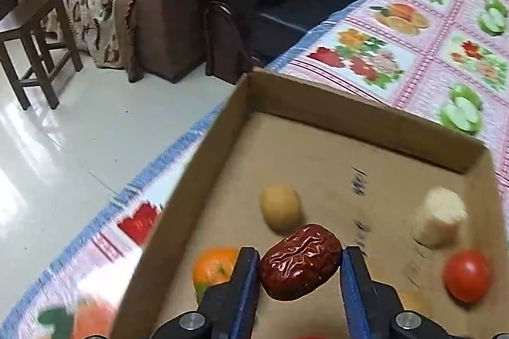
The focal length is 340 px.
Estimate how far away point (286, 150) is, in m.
0.254
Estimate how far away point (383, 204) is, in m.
0.236
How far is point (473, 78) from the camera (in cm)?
35.9
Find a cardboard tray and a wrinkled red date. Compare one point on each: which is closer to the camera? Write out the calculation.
Cardboard tray: at (362, 163), depth: about 25.7 cm
Wrinkled red date: at (305, 259), depth: about 11.3 cm
Depths: 11.3 < 25.7
Closer to the camera: wrinkled red date
